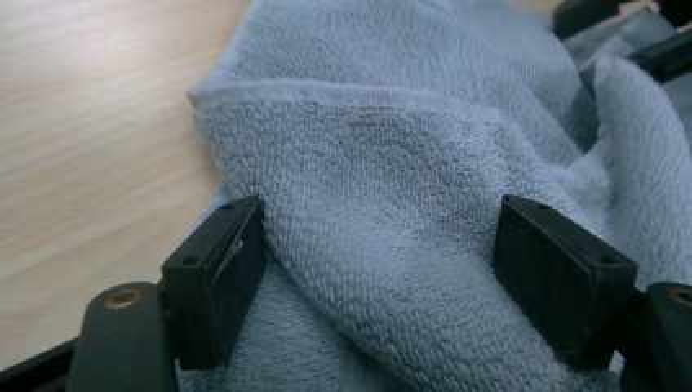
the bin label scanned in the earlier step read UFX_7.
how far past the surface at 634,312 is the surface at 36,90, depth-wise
~2.3 in
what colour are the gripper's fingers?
black
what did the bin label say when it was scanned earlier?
UFX_7
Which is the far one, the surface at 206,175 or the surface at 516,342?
the surface at 206,175
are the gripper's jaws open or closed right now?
they're open
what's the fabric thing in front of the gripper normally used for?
it's normally used for drying things off or wiping them.
